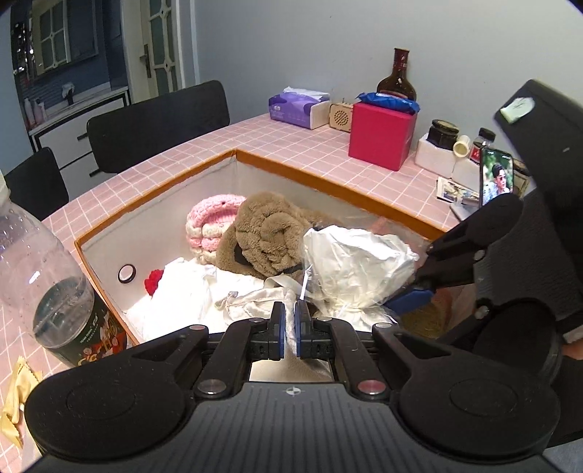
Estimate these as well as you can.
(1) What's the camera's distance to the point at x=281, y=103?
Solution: 26.1 inches
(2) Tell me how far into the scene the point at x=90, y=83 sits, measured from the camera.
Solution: 55.3 inches
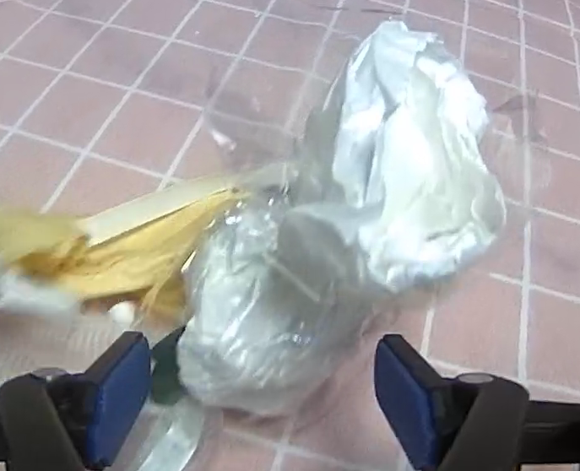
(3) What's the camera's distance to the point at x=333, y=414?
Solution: 7.8 inches
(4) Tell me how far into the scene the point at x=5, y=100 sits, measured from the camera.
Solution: 10.6 inches
